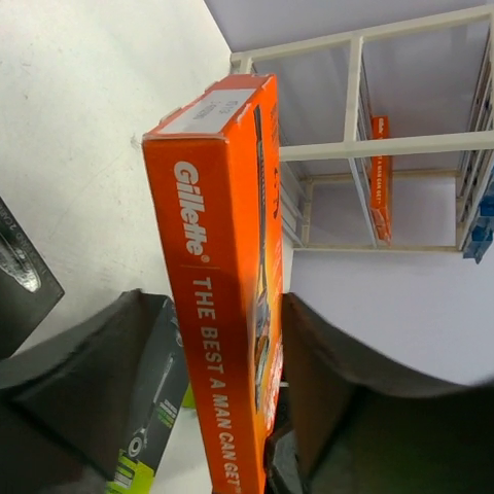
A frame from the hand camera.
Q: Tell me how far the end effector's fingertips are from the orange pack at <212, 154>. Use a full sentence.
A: From the fingertips, the distance to the orange pack at <212, 154> comes to 7.2 cm.
